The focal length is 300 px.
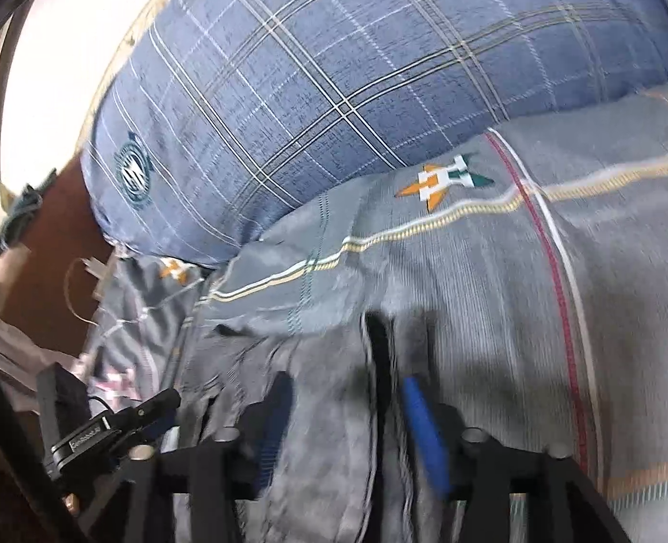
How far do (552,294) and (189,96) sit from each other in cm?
50.0

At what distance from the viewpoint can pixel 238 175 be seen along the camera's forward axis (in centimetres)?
42.4

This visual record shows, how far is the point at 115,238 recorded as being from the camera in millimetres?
600

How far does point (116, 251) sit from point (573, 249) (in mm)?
870

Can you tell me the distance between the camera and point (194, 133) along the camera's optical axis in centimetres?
39.4

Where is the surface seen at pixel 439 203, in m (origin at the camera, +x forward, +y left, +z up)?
(0.244, -0.092, 0.061)

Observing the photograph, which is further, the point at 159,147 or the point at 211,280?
the point at 211,280

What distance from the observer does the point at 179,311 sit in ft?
1.725

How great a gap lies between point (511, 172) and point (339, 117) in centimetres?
22.1

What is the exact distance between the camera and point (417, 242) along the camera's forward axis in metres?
0.227

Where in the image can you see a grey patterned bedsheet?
(629, 299)

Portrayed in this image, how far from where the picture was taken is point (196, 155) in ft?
1.377

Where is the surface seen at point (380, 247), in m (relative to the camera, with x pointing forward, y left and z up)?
(0.245, -0.039, 0.020)

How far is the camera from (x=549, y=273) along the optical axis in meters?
0.145

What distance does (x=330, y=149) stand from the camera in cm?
37.0

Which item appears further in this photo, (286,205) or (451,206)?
(286,205)

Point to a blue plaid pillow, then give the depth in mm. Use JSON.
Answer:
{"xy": [342, 83], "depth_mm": 310}

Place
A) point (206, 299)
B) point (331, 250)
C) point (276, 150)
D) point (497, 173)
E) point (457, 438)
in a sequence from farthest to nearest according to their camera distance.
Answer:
point (206, 299), point (276, 150), point (331, 250), point (497, 173), point (457, 438)

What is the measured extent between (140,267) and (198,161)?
1.046 ft
